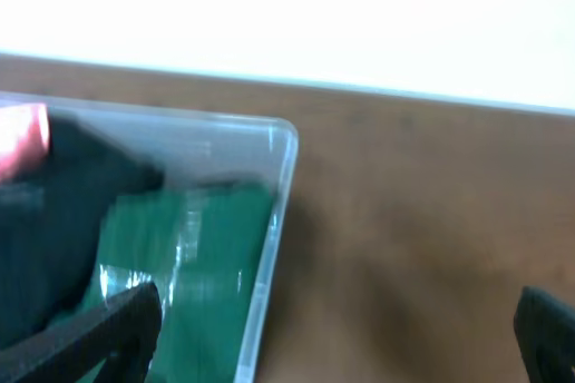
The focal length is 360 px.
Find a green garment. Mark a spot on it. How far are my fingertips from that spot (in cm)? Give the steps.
Where the fingertips would meet: at (335, 313), depth ≈ 9.5 cm
Green garment: at (182, 238), depth ≈ 27.8 cm
Ahead = object depth − fingertip depth = 27.8 − 9.5 = 18.3 cm
Right of the fingertips ≈ -11.9 cm
Down from the fingertips ≈ 1.0 cm
Total distance = √(ahead² + right² + down²) = √(18.3² + (-11.9)² + 1.0²) = 21.9 cm
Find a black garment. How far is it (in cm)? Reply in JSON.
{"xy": [44, 209], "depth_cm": 28.5}
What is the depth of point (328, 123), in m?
0.616
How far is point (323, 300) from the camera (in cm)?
40.9
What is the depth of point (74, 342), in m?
0.065
